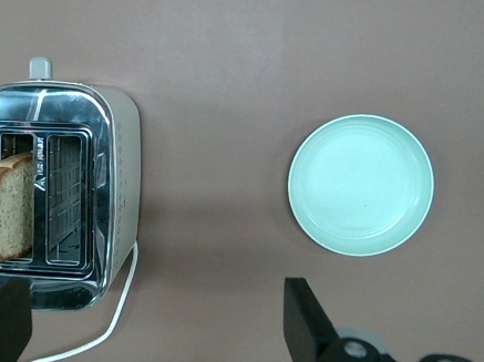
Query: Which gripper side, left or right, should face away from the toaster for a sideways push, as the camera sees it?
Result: Right
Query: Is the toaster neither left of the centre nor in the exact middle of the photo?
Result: No
